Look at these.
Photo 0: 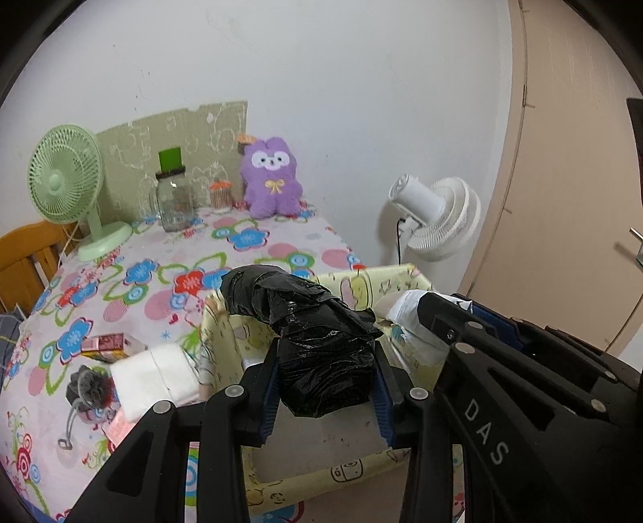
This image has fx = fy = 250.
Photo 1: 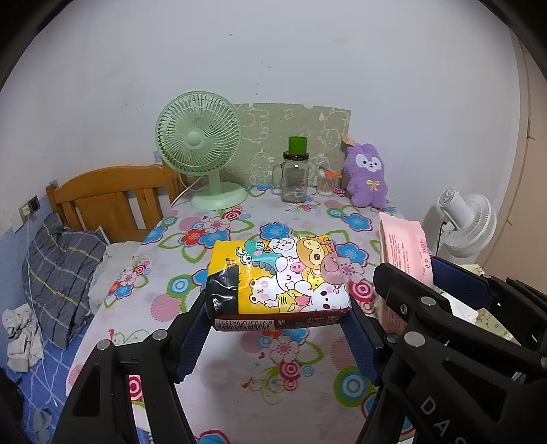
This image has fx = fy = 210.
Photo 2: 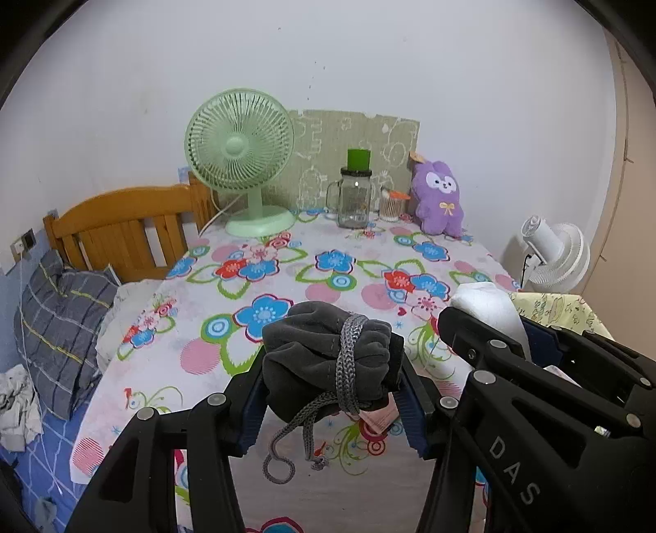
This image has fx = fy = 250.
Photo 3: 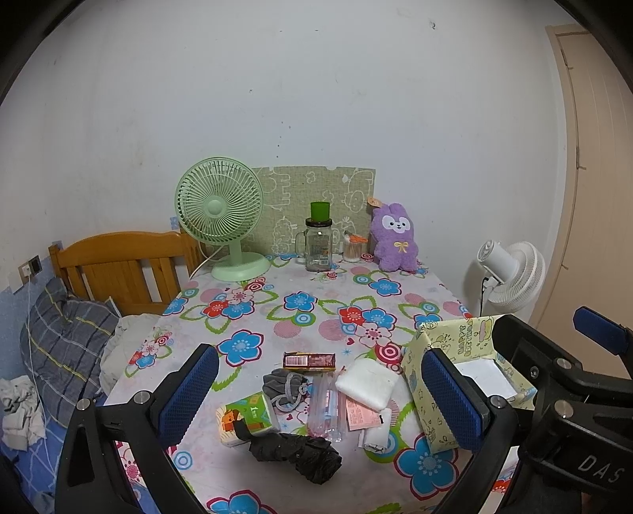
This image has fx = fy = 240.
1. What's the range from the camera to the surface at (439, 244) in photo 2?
Estimated at 55.0 cm.
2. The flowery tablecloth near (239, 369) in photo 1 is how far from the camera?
22.8 cm, roughly.
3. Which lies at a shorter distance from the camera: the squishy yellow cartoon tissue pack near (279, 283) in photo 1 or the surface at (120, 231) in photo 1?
Should be the squishy yellow cartoon tissue pack near (279, 283) in photo 1.
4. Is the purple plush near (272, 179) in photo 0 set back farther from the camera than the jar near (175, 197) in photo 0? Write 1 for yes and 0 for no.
1
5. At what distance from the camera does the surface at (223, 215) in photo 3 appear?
Close to 50.8 cm.
